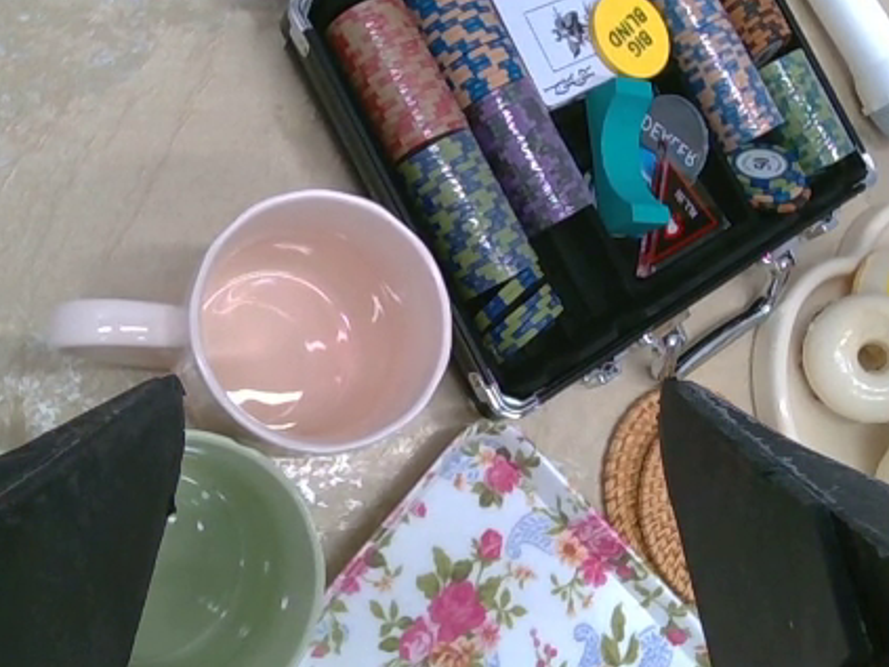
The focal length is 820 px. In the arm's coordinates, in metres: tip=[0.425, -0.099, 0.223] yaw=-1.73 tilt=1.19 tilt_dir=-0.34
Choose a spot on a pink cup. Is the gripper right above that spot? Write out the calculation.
Pink cup: at (307, 344)
Where the gripper would land: (279, 448)
Gap right in the picture ≈ 0.026 m
Gap up in the picture ≈ 0.050 m
Picture right, in the arm's axes = (cos(yaw), sin(yaw)) = (cos(-1.73), sin(-1.73)) = (-0.159, -0.987)
Picture up, in the arm's axes = (-sin(yaw), cos(yaw)) = (0.987, -0.159)
Move = gap right × picture right + gap up × picture up = 0.026 × (-0.159, -0.987) + 0.050 × (0.987, -0.159) = (0.045, -0.034) m
Target = tip + move = (0.425, -0.099) + (0.045, -0.034) = (0.470, -0.133) m
Distance to move = √(0.045² + (-0.034)²) = 0.056 m
Lined up (within 0.02 m)? 0.056 ≥ 0.02, so no
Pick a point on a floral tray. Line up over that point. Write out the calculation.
Floral tray: at (494, 628)
Where the gripper would land: (279, 448)
Gap right in the picture ≈ 0.117 m
Gap up in the picture ≈ -0.066 m
Picture right, in the arm's axes = (cos(yaw), sin(yaw)) = (cos(-1.73), sin(-1.73)) = (-0.159, -0.987)
Picture up, in the arm's axes = (-sin(yaw), cos(yaw)) = (0.987, -0.159)
Move = gap right × picture right + gap up × picture up = 0.117 × (-0.159, -0.987) + (-0.066) × (0.987, -0.159) = (-0.084, -0.105) m
Target = tip + move = (0.425, -0.099) + (-0.084, -0.105) = (0.341, -0.204) m
Distance to move = √((-0.084)² + (-0.105)²) = 0.134 m
Already lined up (within 0.02 m)? 0.134 ≥ 0.02, so no
